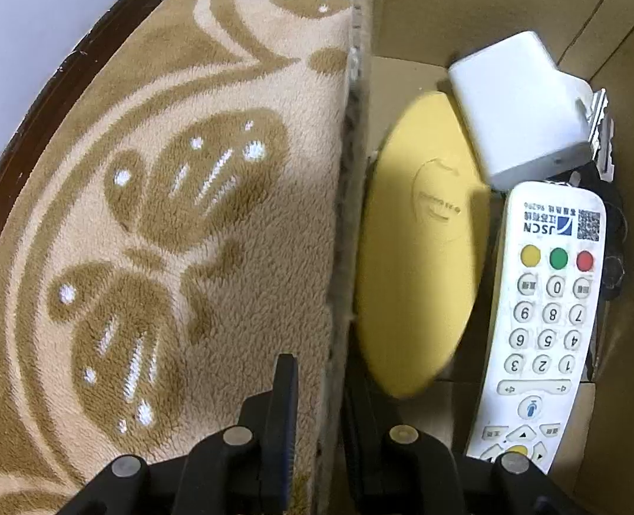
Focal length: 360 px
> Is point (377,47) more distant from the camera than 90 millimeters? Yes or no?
yes
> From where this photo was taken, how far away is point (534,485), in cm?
5.7 centimeters
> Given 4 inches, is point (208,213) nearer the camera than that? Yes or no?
no
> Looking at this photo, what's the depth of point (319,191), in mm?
175 millimeters
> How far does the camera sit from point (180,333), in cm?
16.2 centimeters
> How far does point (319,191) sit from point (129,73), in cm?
18.5 centimeters
